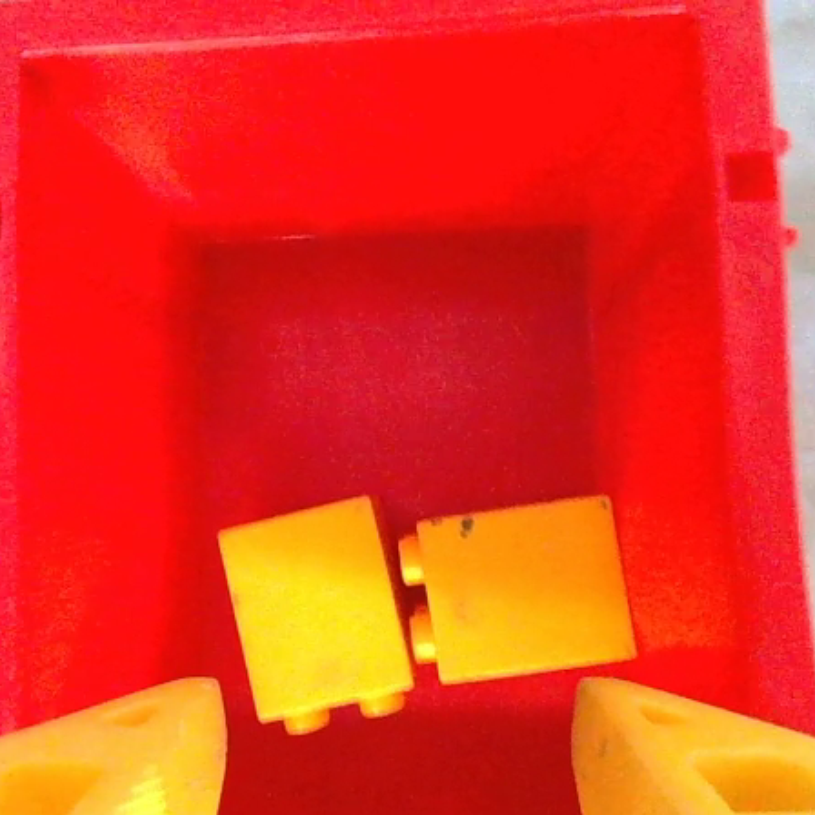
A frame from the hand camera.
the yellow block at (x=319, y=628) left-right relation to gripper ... Left
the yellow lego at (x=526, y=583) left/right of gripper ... Right
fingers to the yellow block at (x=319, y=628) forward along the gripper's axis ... 4.3 cm
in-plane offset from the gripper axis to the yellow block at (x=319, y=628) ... Left by 1.5 cm, down by 2.2 cm
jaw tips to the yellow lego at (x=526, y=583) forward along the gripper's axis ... 4.5 cm
